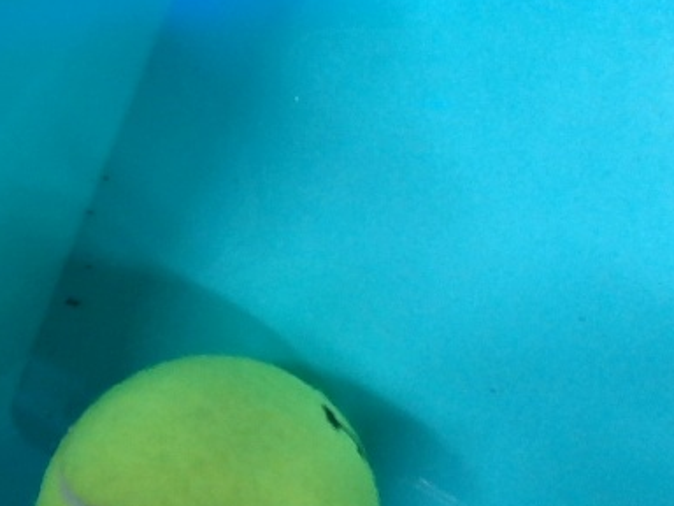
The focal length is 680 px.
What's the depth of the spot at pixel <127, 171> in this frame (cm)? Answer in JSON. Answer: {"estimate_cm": 15.4}
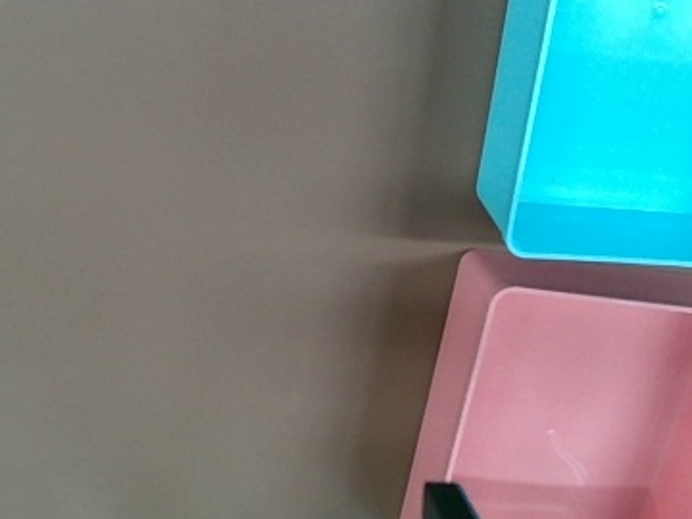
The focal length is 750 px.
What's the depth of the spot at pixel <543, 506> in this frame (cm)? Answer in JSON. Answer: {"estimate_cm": 66.7}
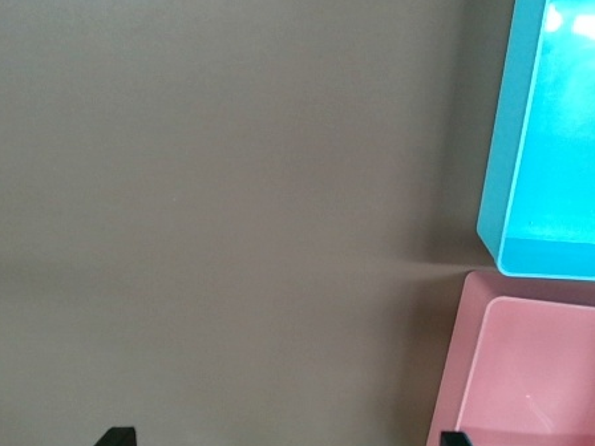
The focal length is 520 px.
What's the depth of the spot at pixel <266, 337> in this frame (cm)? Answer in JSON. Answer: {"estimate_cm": 57.3}
